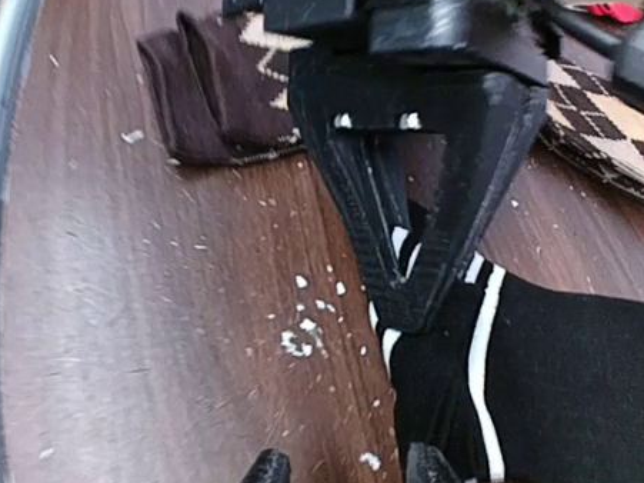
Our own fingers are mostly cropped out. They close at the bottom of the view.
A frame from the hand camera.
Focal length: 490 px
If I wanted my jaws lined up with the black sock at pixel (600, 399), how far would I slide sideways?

right by 4 in

